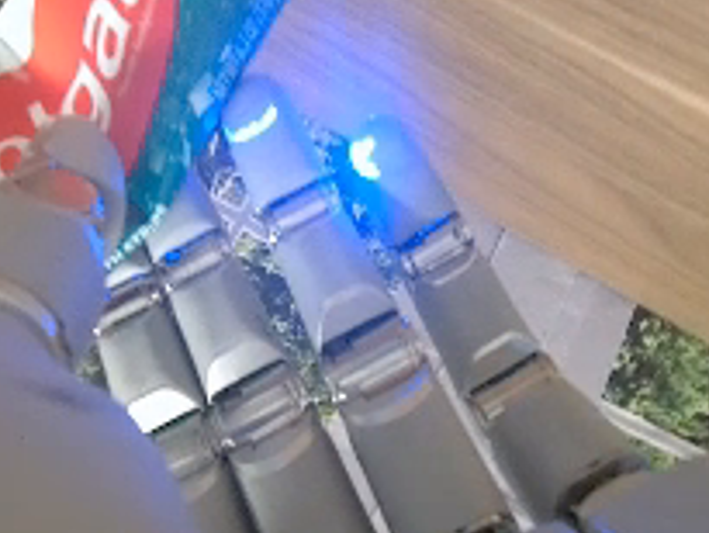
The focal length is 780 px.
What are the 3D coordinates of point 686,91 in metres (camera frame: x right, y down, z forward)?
(0.157, -0.073, 0.390)

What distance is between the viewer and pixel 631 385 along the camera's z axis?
511 millimetres

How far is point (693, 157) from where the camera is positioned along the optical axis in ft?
1.37

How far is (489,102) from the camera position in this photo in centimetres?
46.7

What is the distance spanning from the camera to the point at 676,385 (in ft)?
1.69

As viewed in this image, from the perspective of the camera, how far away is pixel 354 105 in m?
0.54

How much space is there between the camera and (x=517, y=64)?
433 millimetres

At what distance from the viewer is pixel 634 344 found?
524 millimetres

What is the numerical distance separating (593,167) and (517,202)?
0.07m

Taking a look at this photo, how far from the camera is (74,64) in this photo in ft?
0.45

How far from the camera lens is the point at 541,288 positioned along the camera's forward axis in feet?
1.76

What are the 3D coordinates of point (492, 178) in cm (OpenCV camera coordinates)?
(8.8, -4.9, 51.7)

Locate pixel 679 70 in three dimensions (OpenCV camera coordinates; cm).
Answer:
(15.1, -8.0, 38.3)
